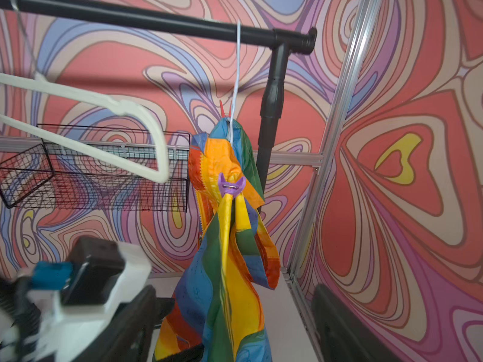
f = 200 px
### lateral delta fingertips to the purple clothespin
Compared with the fingertips, the purple clothespin sits off to the side by 0.7 cm left.

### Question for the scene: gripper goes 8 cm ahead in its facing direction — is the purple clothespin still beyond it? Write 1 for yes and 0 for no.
1

